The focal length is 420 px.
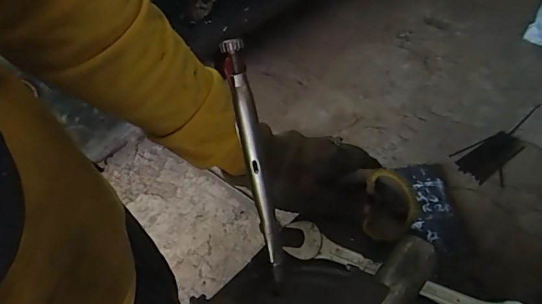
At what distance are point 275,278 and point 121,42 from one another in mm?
216

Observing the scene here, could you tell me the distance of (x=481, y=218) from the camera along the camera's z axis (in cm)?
136.1

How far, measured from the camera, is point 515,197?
1337mm

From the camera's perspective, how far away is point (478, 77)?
182.3 centimetres

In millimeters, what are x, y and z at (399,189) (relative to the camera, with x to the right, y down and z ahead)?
(110, 32, 355)

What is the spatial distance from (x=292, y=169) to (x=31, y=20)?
22.2 centimetres

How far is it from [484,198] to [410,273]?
4.089 feet

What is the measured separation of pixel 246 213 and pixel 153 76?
110.6 cm

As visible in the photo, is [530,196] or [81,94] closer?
[81,94]

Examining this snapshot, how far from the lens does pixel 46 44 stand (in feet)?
0.919

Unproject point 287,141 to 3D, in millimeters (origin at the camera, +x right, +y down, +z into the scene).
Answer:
(16, -10, 397)

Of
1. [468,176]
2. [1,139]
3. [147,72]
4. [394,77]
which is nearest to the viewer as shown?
[1,139]

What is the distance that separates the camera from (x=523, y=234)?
128.7 centimetres

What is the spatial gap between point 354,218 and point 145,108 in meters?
0.206

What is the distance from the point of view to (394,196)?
0.369 meters

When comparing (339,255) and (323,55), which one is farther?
(323,55)

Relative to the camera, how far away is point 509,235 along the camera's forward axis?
51.38 inches

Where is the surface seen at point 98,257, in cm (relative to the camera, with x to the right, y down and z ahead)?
(-11.7, 7.2, 28.1)

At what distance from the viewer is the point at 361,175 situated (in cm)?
36.4

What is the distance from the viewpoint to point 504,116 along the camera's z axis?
1.591 metres

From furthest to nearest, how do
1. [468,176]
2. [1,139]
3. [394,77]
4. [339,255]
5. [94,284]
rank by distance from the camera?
1. [394,77]
2. [468,176]
3. [339,255]
4. [94,284]
5. [1,139]

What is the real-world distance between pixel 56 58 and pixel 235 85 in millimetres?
128

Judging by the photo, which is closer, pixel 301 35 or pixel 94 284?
pixel 94 284
